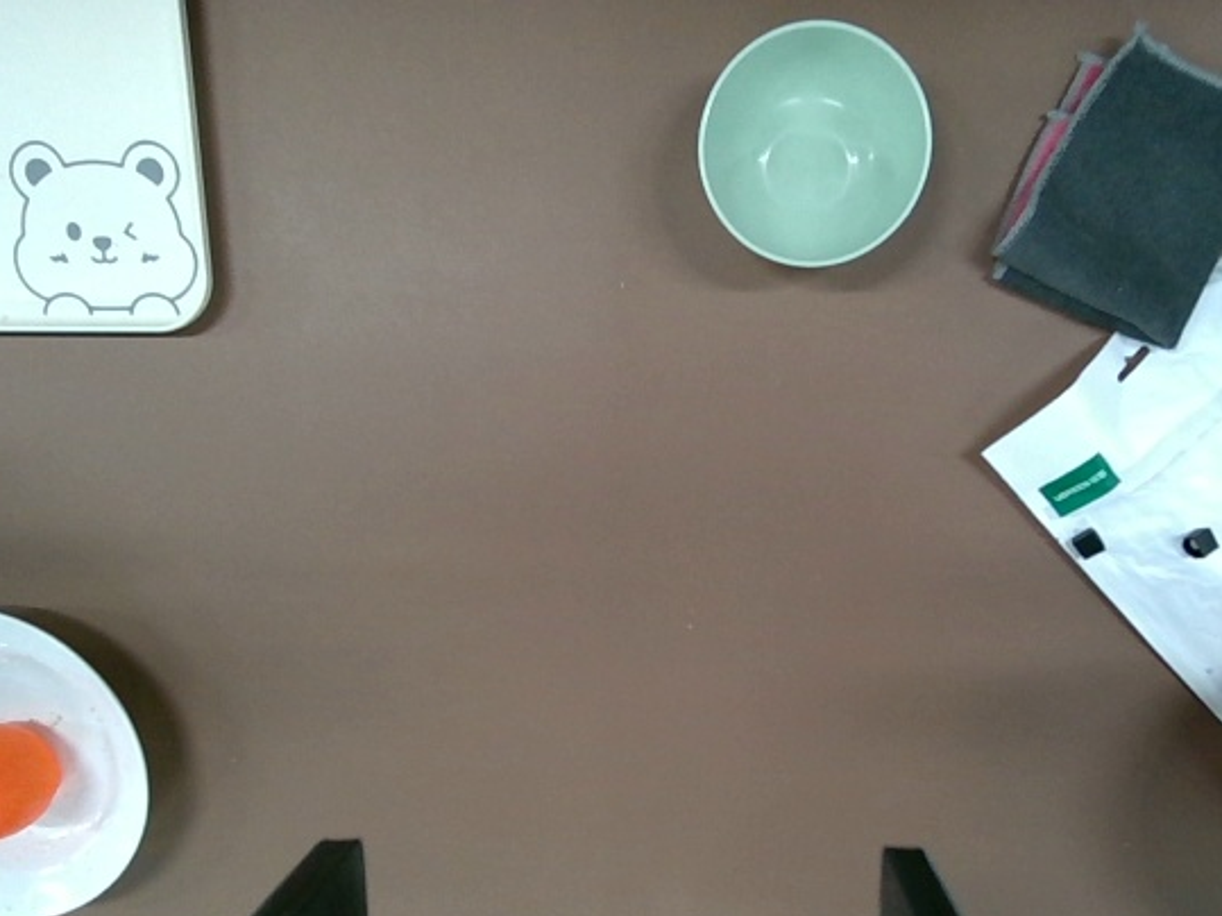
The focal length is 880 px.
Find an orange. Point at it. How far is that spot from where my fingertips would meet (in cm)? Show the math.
Where the fingertips would meet: pixel (630, 867), depth: about 16.4 cm
Orange: pixel (10, 769), depth: about 56.0 cm
Ahead = object depth - fingertip depth = 56.0 - 16.4 = 39.6 cm
Right of the fingertips: about -42.6 cm
Down from the fingertips: about 8.4 cm
Total distance = sqrt(ahead^2 + right^2 + down^2) = sqrt(39.6^2 + (-42.6)^2 + 8.4^2) = 58.8 cm
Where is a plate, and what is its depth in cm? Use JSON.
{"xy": [19, 674], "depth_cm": 58.8}
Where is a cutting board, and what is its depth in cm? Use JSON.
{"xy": [80, 180], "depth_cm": 52.8}
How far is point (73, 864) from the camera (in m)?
0.597
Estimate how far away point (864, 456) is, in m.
0.537
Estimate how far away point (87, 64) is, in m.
0.515
